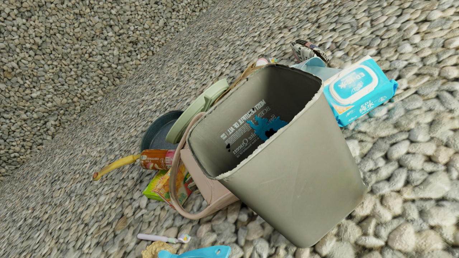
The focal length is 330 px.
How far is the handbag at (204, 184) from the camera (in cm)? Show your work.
Opposite edges: (193, 117), (226, 205)
Actual span across the line of sight: about 20.6 cm
Span in pixels = sqrt((226 - 193)^2 + (205 - 117)^2) = 94 px
Depth = focal length * actual span / span in pixels = 330 * 20.6 / 94 = 72.3 cm
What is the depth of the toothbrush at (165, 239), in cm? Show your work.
Opposite edges: (137, 238), (191, 238)
Actual span across the line of sight: about 12.0 cm
Span in pixels = 191 - 137 = 54 px
Depth = focal length * actual span / span in pixels = 330 * 12.0 / 54 = 73.3 cm
